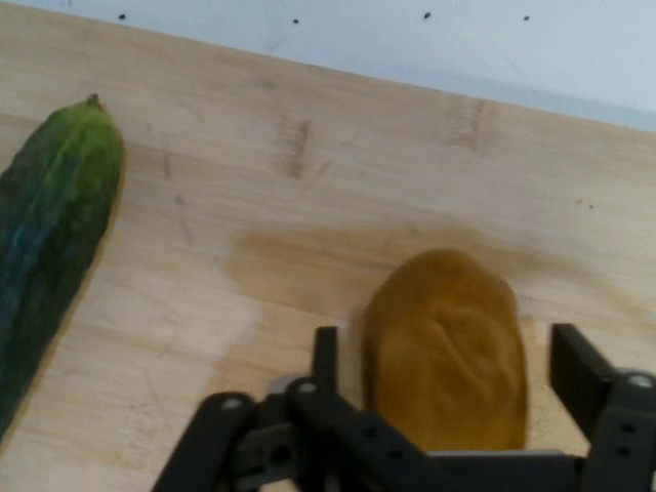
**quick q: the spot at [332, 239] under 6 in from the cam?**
No.

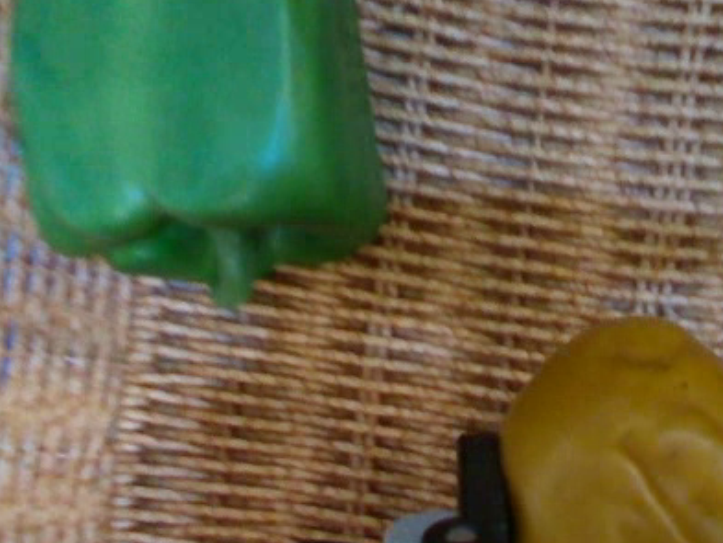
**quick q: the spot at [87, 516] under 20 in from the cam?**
Yes.

